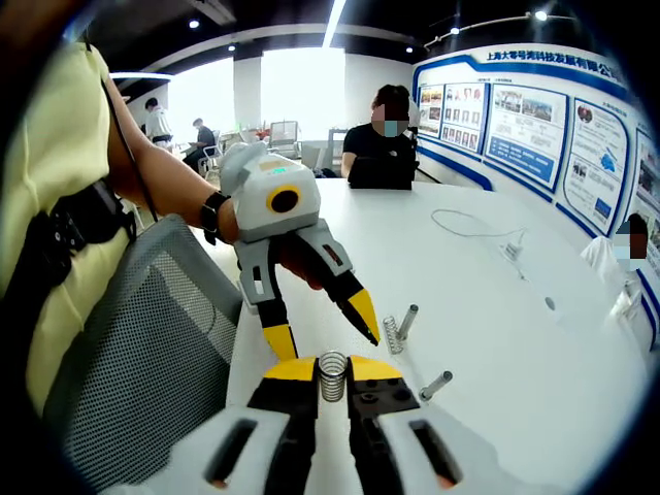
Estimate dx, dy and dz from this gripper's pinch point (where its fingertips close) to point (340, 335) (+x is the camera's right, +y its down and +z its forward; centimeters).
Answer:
(0.5, 4.0, 13.8)

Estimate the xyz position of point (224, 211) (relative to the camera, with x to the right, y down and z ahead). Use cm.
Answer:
(-12.5, -5.0, 22.4)

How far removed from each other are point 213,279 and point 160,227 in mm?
106

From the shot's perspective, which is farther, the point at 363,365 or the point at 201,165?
the point at 201,165

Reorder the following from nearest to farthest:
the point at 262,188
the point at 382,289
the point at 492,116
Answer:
the point at 262,188, the point at 382,289, the point at 492,116

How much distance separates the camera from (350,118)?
149.87 inches

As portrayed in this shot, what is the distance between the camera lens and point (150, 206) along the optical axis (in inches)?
8.71

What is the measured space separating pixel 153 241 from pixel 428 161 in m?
4.31

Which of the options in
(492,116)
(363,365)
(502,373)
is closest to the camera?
(363,365)

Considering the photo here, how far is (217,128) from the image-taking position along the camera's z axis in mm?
3515

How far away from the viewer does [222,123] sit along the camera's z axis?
348.8 centimetres

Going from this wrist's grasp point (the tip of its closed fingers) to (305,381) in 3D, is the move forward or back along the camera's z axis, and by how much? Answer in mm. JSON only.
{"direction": "back", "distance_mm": 49}

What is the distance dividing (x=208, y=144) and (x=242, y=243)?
4206 mm

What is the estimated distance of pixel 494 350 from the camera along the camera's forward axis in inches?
8.94

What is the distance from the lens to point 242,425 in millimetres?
46

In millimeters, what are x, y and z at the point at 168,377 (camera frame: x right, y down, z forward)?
(-170, 126, 148)

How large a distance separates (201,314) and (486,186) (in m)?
3.09

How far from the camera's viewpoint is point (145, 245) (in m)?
0.17

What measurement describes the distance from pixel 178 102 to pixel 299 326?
5338 mm

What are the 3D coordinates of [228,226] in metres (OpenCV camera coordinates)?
(-0.118, -0.033, 0.224)

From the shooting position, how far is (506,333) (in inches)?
9.65

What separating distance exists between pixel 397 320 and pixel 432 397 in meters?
0.12

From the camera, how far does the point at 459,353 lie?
232 mm

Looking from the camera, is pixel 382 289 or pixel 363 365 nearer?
pixel 363 365

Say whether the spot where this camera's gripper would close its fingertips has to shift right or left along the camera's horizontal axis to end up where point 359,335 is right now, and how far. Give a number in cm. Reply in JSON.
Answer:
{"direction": "right", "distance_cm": 2.9}

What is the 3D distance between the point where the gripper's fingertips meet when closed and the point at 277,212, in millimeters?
117
